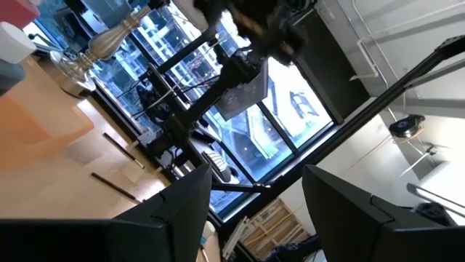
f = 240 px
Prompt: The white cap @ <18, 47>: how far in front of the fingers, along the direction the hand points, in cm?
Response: About 11.3 cm.

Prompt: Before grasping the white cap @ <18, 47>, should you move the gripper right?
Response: Nope.

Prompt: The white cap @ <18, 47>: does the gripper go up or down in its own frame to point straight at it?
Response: Up.

